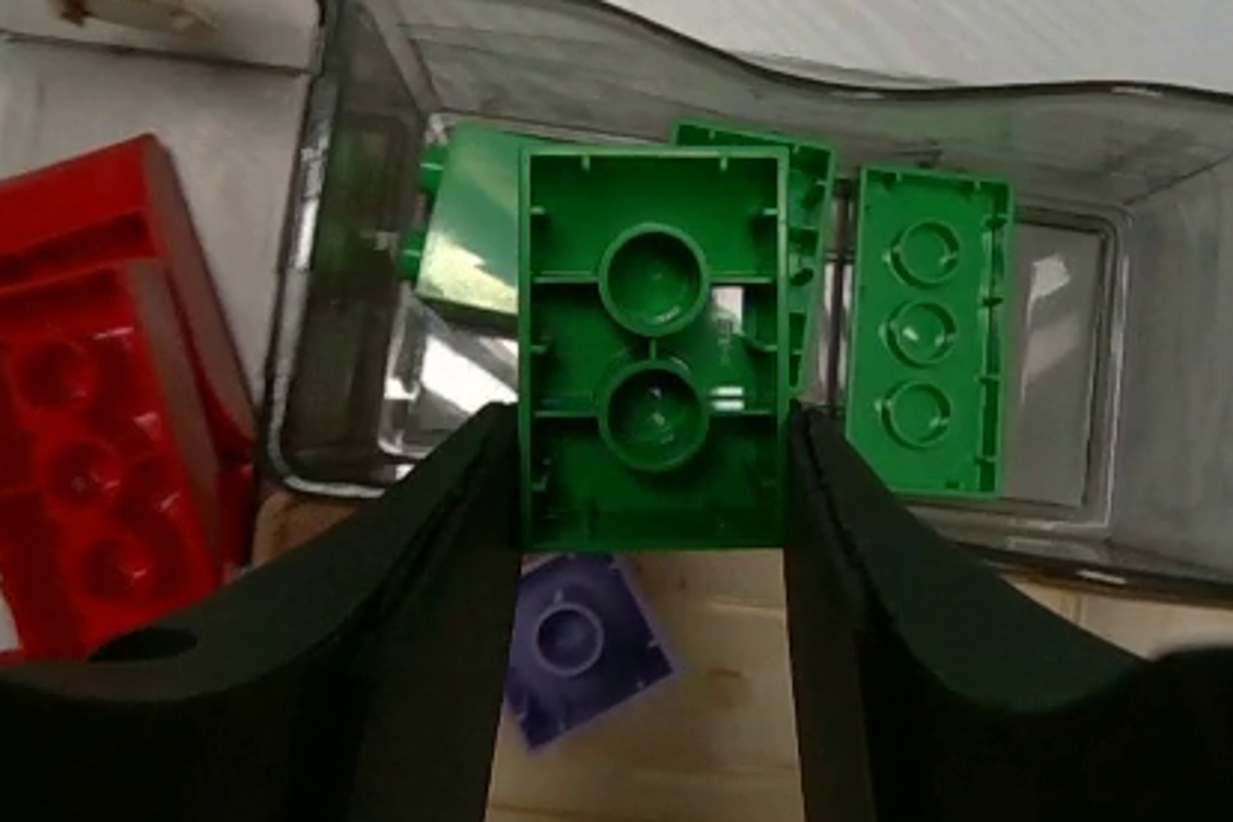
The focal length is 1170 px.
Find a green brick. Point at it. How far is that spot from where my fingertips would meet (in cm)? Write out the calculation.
Where the fingertips would meet: pixel (657, 433), depth ≈ 14.9 cm
Green brick: pixel (656, 397), depth ≈ 14.2 cm
Ahead = object depth − fingertip depth = 14.2 − 14.9 = -0.7 cm
Right of the fingertips ≈ 0.0 cm
Down from the fingertips ≈ -0.5 cm
Straight-line distance = √(ahead² + right² + down²) = √((-0.7)² + 0.0² + (-0.5)²) = 0.9 cm
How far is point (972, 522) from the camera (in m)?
0.24
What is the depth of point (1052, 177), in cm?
23.0
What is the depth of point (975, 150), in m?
0.22
